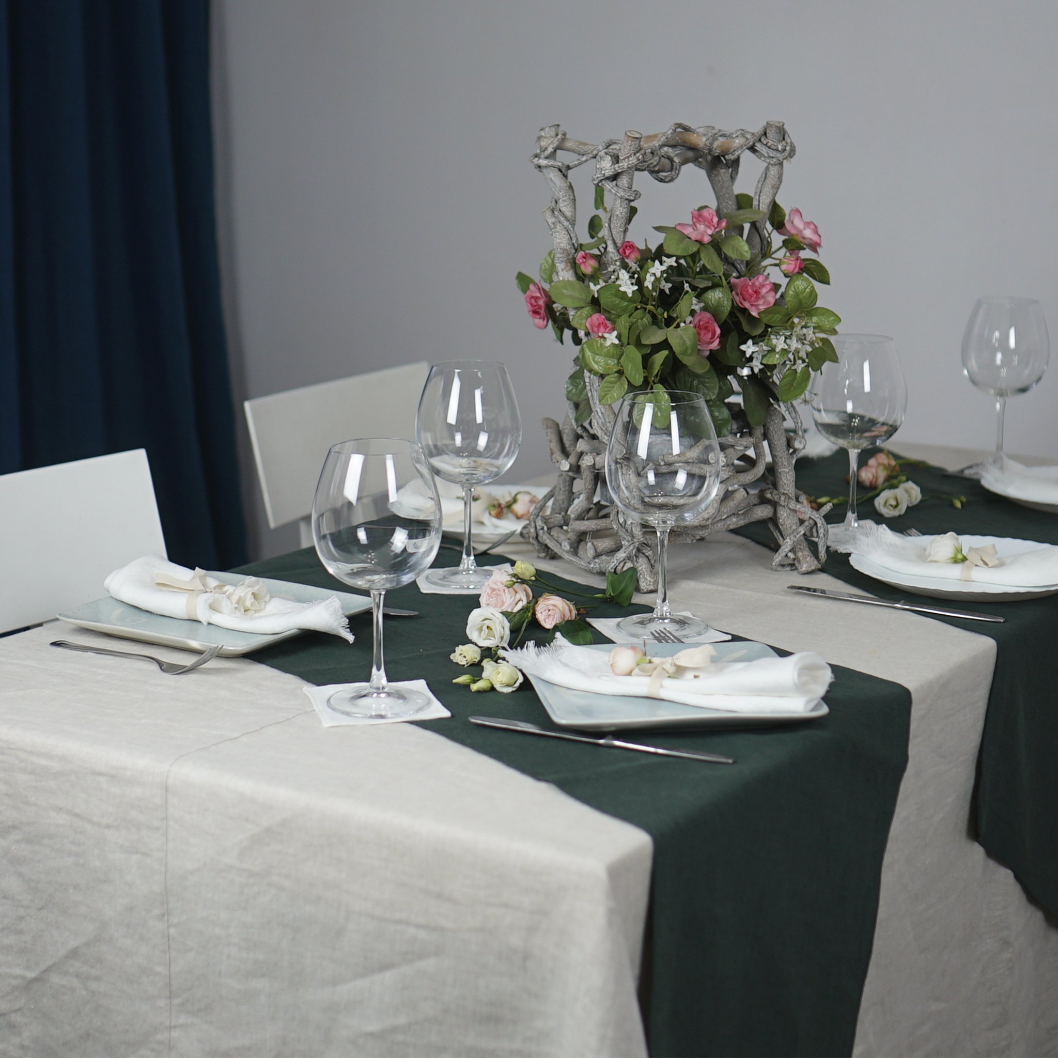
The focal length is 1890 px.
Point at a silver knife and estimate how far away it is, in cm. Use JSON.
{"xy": [597, 742], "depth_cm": 140.0}
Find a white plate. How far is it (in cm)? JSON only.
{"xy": [193, 629], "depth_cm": 164.3}
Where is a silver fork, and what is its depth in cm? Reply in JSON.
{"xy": [128, 654], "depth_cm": 161.0}
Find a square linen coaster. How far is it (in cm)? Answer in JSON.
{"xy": [343, 719], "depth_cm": 144.2}
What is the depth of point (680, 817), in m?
1.287
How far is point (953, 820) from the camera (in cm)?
164.4
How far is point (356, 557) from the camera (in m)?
1.443
